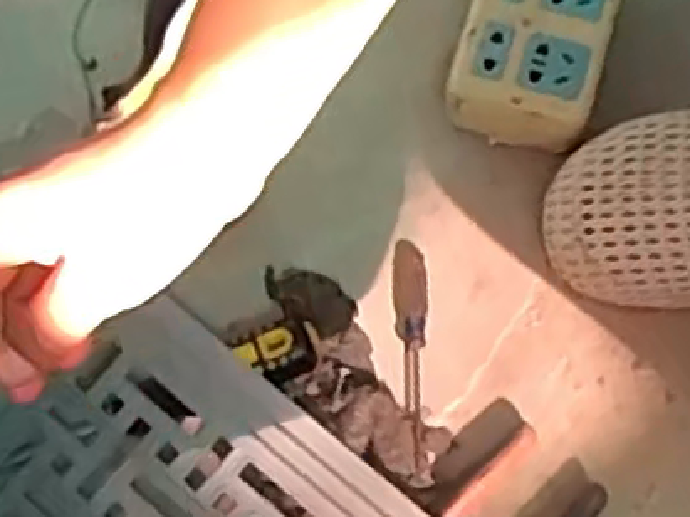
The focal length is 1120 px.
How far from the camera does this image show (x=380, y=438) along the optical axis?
21.55 inches

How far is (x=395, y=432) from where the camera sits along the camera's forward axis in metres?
0.553

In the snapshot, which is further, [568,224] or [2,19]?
[2,19]

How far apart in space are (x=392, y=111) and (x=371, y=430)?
185 mm

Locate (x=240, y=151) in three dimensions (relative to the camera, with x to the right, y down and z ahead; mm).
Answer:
(-36, -37, 394)

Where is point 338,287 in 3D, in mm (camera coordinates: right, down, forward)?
(-3, 16, 591)

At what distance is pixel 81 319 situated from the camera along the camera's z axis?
0.391 m

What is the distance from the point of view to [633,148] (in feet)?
1.906

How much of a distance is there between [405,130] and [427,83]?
29mm

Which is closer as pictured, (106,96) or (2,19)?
(106,96)

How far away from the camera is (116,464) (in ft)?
1.787

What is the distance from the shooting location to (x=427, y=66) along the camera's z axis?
2.066ft

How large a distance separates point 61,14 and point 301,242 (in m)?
0.209

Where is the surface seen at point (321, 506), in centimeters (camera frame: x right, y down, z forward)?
(-1.1, 11.8, 52.7)

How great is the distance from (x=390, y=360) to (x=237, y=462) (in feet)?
0.321

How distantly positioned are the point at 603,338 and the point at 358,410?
0.449 feet

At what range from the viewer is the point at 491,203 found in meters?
0.613

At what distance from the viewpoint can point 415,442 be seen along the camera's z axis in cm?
55.6

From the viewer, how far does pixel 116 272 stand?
1.274 feet

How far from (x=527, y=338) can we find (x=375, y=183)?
0.120 metres
